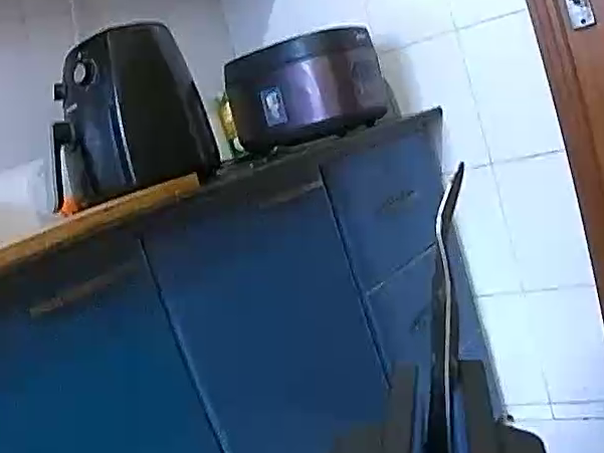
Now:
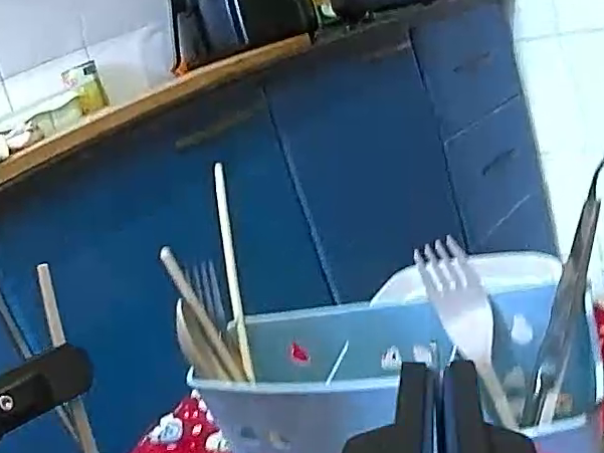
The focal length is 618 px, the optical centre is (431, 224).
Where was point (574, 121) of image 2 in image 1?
[512, 259]
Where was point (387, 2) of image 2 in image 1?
[298, 134]
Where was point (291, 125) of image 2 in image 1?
[178, 283]
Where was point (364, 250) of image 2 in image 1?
[274, 430]
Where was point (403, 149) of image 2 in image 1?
[317, 305]
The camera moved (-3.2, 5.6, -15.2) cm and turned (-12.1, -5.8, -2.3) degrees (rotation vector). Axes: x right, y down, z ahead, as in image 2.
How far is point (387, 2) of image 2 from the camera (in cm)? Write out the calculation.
Match in image 1: (298, 134)
Lens distortion: too large to triangulate
Estimated depth ≈ 123.5 cm
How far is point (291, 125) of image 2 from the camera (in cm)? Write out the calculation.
Match in image 1: (178, 283)
Lens distortion: too large to triangulate
Estimated depth ≈ 90.5 cm
